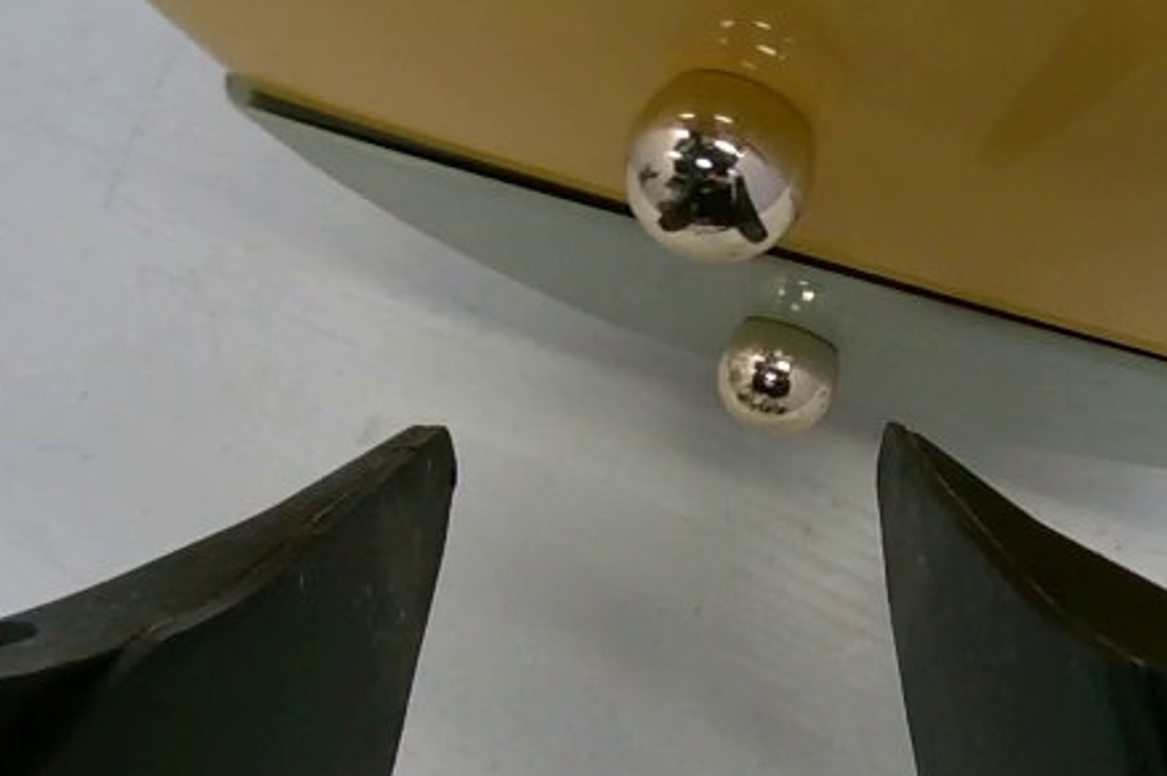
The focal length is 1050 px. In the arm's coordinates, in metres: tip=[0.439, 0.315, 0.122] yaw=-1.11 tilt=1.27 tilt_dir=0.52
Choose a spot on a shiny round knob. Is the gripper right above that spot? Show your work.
Shiny round knob: at (719, 155)
Going straight down, the gripper lands at: (756, 572)
Error right in the image ≈ 0.016 m (as if seen from straight overhead; perspective puts the point's pixel left of the landing spot)
Error up in the image ≈ 0.021 m
Image right, in the arm's axes = (cos(yaw), sin(yaw)) = (cos(-1.11), sin(-1.11)) = (0.445, -0.896)
Image up, in the arm's axes = (-sin(yaw), cos(yaw)) = (0.896, 0.445)
Move = error right * image right + error up * image up = 0.016 * (0.445, -0.896) + 0.021 * (0.896, 0.445) = (0.026, -0.005) m
Goal = tip + move = (0.439, 0.315) + (0.026, -0.005) = (0.465, 0.310) m
Length of the move = sqrt(0.026^2 + (-0.005)^2) = 0.026 m
Lined up (within 0.02 m)? 0.026 >= 0.02, so no
